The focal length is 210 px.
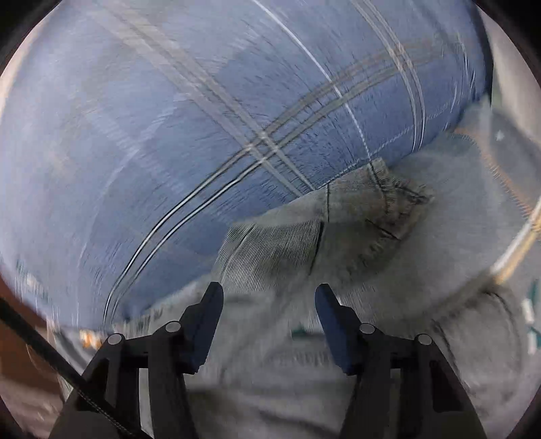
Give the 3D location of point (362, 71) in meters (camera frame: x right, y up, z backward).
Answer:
(0.084, 0.143, -0.126)

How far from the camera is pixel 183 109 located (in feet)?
0.458

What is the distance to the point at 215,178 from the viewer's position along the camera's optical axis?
0.187m

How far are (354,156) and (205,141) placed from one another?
147 millimetres

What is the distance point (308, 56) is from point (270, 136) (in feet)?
0.266

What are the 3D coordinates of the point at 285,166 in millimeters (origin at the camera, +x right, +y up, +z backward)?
(17, 63, -190)

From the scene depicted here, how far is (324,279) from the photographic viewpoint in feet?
0.621

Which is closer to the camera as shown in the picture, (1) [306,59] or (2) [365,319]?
(1) [306,59]

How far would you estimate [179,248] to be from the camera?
24.0cm

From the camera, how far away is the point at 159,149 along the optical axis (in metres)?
0.158

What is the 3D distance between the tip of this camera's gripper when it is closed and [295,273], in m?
0.080

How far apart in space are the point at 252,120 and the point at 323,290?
0.463 feet

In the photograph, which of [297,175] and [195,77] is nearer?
[195,77]

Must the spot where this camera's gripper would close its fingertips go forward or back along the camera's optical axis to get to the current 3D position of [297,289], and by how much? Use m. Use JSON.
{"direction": "forward", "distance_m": 0.069}

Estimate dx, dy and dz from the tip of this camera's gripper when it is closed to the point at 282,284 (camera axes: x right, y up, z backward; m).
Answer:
(0.014, -0.015, -0.076)

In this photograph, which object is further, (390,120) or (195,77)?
(390,120)

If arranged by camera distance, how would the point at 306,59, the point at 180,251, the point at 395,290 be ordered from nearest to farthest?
the point at 306,59 → the point at 395,290 → the point at 180,251

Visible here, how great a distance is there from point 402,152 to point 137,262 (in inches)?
14.43

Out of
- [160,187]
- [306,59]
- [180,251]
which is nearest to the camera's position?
[306,59]

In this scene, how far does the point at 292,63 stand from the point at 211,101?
0.239ft

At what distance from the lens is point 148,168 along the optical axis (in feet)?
0.548

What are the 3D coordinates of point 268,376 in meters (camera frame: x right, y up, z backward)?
(0.001, -0.145, -0.173)

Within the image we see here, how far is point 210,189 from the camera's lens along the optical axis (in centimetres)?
19.3

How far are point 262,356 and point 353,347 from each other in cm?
14.7

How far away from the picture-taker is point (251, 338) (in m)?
0.192

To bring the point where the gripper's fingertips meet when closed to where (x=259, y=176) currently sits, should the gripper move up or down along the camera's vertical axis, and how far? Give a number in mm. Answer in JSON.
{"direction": "up", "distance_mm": 90}

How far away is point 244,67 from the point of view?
0.124 meters
